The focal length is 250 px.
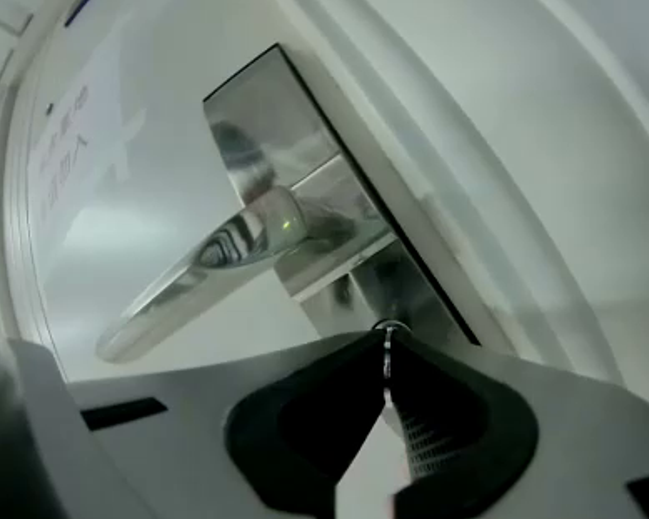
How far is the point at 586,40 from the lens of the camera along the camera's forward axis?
0.04 m

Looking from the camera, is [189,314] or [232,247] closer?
[232,247]

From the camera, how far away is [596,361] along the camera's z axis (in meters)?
0.07

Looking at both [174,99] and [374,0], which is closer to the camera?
[374,0]

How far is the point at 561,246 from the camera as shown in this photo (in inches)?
2.91

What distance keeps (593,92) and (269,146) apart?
0.547 ft

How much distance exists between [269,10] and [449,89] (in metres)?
0.16

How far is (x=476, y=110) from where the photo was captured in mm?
78

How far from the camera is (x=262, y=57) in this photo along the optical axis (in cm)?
14.0

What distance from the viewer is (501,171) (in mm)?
80

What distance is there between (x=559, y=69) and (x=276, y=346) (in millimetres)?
208

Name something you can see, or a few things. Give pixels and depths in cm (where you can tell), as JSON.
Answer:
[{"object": "lever handle", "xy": [187, 271], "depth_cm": 8.6}, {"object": "steel lock plate", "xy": [291, 171], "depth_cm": 13.8}, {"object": "thin metal key", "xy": [384, 369]}]

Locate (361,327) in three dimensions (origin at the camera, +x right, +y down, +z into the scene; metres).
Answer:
(0.018, 0.037, 0.134)

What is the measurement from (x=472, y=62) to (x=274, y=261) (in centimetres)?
11.4

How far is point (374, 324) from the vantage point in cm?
13.0

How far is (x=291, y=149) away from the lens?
0.449 feet

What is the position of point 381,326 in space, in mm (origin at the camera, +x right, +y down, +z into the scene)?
(28, 35, 128)

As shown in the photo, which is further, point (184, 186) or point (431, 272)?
point (184, 186)
